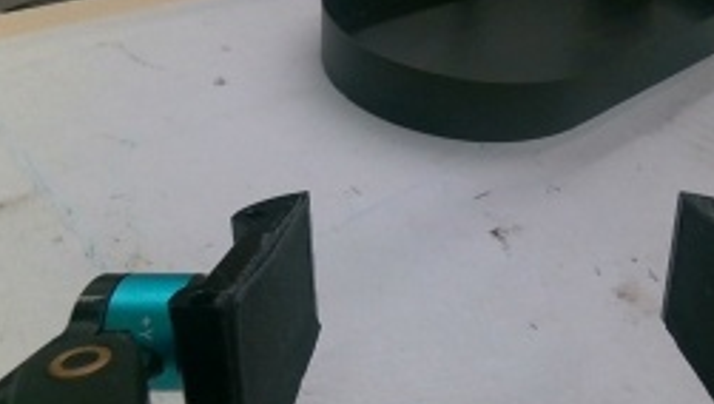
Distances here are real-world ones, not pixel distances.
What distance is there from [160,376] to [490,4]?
0.363m

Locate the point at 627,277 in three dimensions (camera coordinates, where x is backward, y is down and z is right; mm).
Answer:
(-213, 27, 98)

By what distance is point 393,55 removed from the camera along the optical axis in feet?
1.091

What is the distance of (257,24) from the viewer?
0.358 m

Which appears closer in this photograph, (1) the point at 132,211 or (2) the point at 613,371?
(2) the point at 613,371

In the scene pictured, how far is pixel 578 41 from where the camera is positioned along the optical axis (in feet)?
1.177

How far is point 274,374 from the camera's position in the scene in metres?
0.084

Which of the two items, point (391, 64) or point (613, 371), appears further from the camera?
point (391, 64)

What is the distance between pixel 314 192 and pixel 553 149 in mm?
110

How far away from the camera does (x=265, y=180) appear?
25.2cm

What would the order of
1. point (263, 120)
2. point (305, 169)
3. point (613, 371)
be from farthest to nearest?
point (263, 120) > point (305, 169) > point (613, 371)

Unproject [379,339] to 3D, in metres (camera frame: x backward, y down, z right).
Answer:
(-0.192, 0.043, 0.008)

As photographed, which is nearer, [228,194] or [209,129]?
[228,194]

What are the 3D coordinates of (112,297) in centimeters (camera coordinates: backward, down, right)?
(-8.4, 1.2, -3.1)

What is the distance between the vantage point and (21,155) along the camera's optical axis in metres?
0.261

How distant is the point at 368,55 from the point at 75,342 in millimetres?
219

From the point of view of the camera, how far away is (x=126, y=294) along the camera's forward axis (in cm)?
8.4

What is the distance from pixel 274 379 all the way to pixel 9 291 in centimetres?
15.5

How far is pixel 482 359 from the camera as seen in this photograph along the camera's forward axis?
7.32 inches

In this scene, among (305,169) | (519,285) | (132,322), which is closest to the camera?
(132,322)

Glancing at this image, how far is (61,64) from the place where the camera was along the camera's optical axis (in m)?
0.317

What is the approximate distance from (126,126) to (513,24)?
0.227 m
